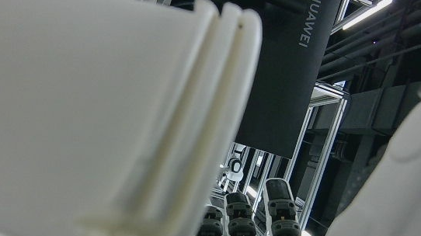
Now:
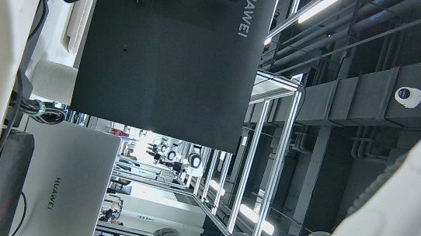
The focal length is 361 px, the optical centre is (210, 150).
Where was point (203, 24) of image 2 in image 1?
[265, 34]
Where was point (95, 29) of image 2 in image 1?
hidden
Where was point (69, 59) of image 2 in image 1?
hidden
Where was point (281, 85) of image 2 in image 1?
[326, 92]
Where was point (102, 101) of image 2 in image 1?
hidden
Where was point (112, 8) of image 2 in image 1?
hidden
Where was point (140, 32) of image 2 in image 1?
hidden
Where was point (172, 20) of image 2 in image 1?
hidden
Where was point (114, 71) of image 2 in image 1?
hidden
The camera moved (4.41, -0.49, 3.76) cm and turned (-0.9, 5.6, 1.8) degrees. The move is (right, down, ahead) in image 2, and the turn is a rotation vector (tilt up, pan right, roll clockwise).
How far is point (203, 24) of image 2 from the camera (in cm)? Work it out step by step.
Same point in image 1: (265, 34)
Lens distortion: small
Corrected for the turn = (265, 34) rotated by (0.9, -5.6, -1.8) degrees = (226, 28)
Disparity in x = 226 - 203 = 23 px
Pixels from centre = 226 - 210 = 16 px
Depth = (focal length * move right - pixels from centre * move ahead) / disparity = (361 * 4.41 - 16 * 3.76) / 23 = (1592.01 - 60.16) / 23 = 1531.85 / 23 = 66.6 cm
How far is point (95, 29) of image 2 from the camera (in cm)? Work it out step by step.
Same point in image 1: hidden, so can't triangulate
Depth: about 63.9 cm
